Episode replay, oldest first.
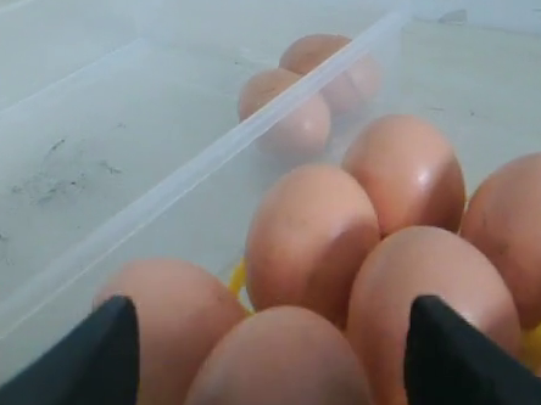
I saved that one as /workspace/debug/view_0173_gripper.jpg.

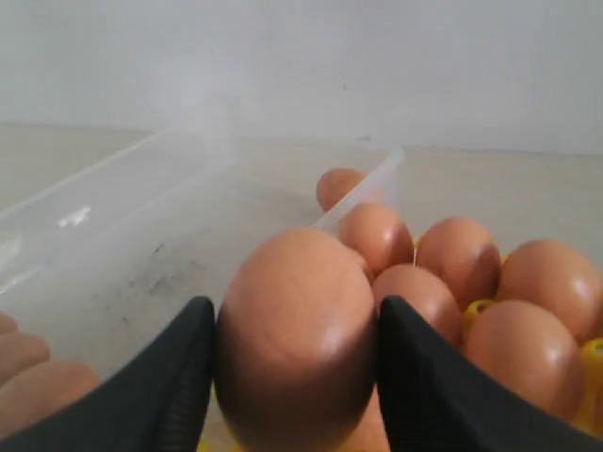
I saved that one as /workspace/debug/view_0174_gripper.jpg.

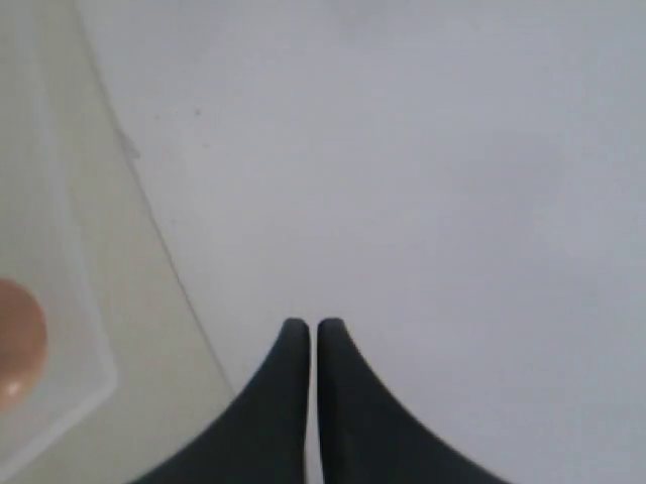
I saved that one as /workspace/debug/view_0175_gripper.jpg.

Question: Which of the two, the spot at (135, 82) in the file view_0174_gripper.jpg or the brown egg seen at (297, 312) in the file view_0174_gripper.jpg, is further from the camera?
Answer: Comparing the brown egg seen at (297, 312) in the file view_0174_gripper.jpg and the spot at (135, 82) in the file view_0174_gripper.jpg, the more distant object is the spot at (135, 82) in the file view_0174_gripper.jpg.

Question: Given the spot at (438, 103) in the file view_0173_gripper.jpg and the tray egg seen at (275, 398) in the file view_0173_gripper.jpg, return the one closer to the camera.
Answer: Comparing the spot at (438, 103) in the file view_0173_gripper.jpg and the tray egg seen at (275, 398) in the file view_0173_gripper.jpg, the smaller distance from the camera belongs to the tray egg seen at (275, 398) in the file view_0173_gripper.jpg.

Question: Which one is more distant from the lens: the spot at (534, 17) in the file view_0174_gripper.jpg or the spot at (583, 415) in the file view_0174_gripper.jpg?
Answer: Of the pair the spot at (534, 17) in the file view_0174_gripper.jpg and the spot at (583, 415) in the file view_0174_gripper.jpg, the one farther out is the spot at (534, 17) in the file view_0174_gripper.jpg.

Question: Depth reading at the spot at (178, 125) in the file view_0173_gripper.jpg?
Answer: From the lens, the spot at (178, 125) in the file view_0173_gripper.jpg is about 36.0 cm away.

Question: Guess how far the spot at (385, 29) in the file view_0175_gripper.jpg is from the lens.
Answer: The depth of the spot at (385, 29) in the file view_0175_gripper.jpg is 24.7 cm.

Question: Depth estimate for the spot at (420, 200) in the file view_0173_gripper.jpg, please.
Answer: Looking through the camera, the spot at (420, 200) in the file view_0173_gripper.jpg is about 19.5 cm away.

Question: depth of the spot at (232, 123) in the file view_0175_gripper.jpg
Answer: The distance from the camera to the spot at (232, 123) in the file view_0175_gripper.jpg is 29.9 cm.

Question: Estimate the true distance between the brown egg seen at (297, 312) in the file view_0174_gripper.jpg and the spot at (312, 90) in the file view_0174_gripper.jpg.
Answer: A straight line from the brown egg seen at (297, 312) in the file view_0174_gripper.jpg to the spot at (312, 90) in the file view_0174_gripper.jpg would be 41.5 cm long.

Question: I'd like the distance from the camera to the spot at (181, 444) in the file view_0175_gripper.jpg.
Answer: The image puts the spot at (181, 444) in the file view_0175_gripper.jpg at a depth of 35.9 cm.

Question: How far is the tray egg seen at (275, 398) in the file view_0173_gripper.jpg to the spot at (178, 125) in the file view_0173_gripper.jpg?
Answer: The estimated distance from the spot at (178, 125) in the file view_0173_gripper.jpg to the tray egg seen at (275, 398) in the file view_0173_gripper.jpg is 26.7 cm.

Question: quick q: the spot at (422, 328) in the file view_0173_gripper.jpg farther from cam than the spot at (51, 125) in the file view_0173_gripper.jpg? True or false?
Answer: False.

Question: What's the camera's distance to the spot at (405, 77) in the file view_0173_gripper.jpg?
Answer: Looking through the camera, the spot at (405, 77) in the file view_0173_gripper.jpg is about 37.1 cm away.

